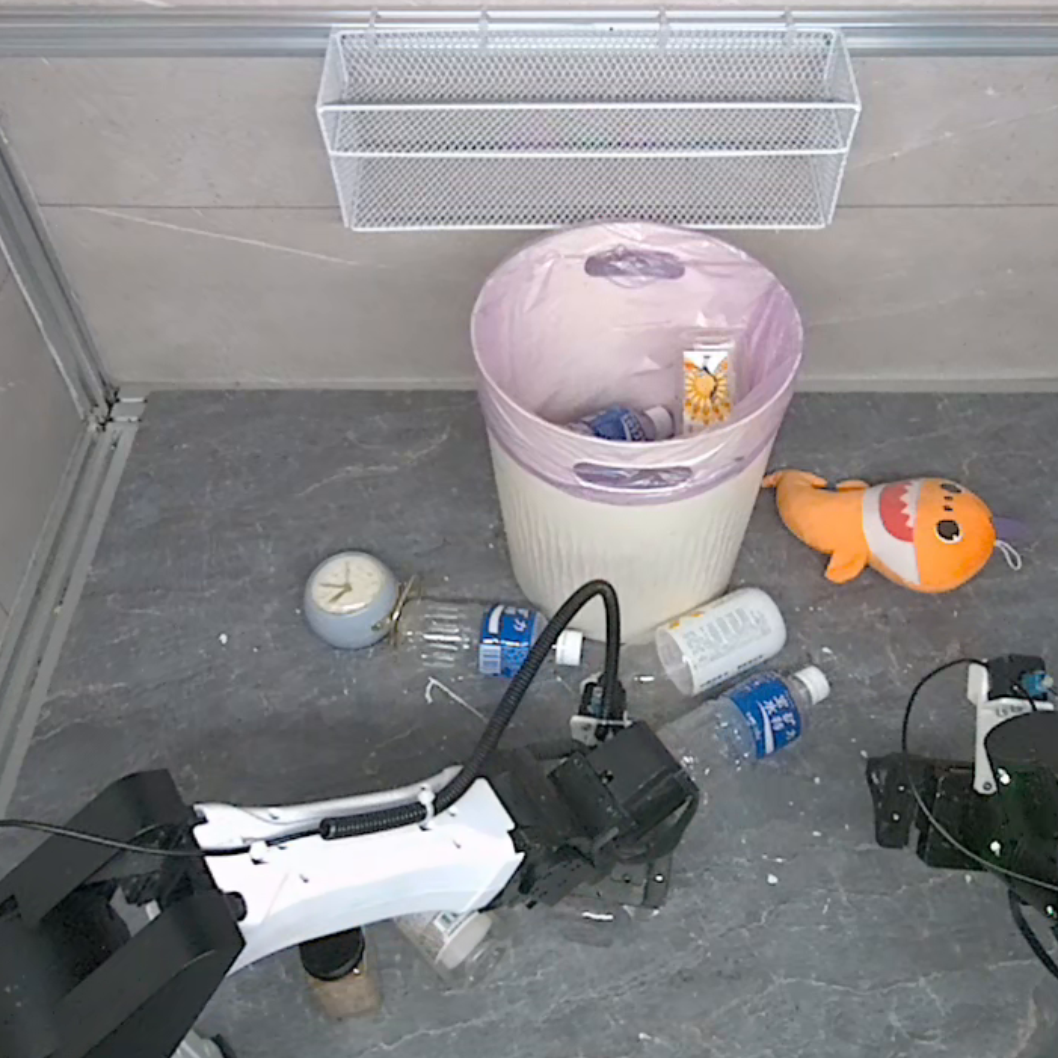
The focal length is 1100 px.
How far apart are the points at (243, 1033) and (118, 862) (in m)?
0.402
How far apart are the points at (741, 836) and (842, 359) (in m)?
0.569
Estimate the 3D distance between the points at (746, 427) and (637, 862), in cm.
31.8
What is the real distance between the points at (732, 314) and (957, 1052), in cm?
60.2
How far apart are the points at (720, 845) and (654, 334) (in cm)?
45.2
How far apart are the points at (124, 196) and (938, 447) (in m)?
0.872
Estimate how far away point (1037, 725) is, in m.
0.656
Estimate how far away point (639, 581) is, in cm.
93.1
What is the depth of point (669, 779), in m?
0.676
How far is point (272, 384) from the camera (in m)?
1.257
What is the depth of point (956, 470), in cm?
116.3
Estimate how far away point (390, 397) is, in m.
1.225
